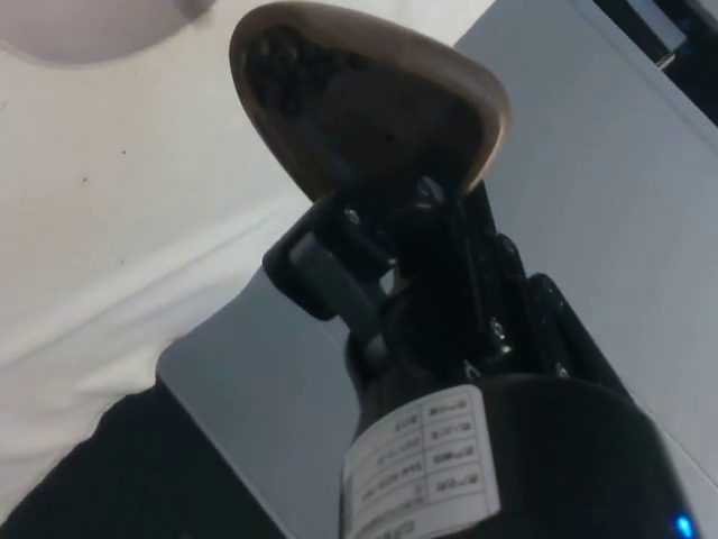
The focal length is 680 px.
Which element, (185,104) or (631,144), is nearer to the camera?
(185,104)

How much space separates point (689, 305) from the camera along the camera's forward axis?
1135mm

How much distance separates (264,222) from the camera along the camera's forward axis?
728 millimetres

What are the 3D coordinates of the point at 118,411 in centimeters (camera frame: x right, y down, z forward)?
(-50.6, 26.9, 143.1)

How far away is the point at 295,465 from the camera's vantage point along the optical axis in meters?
1.448

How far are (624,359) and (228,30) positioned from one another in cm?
98.5

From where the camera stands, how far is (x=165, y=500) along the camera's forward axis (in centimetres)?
140.6

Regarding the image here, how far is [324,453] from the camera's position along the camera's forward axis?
1.425 metres

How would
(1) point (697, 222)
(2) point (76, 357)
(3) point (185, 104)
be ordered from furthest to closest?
(1) point (697, 222) → (2) point (76, 357) → (3) point (185, 104)

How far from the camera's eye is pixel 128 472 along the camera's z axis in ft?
4.556

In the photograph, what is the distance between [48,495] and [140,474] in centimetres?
18.6

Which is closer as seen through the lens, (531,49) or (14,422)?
(14,422)

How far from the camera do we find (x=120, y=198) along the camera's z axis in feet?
1.554

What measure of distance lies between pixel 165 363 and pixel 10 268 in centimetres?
113.0

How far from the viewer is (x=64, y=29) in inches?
9.60

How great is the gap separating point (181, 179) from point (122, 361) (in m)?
0.353

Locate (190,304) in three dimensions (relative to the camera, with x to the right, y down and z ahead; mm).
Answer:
(-194, 26, 777)
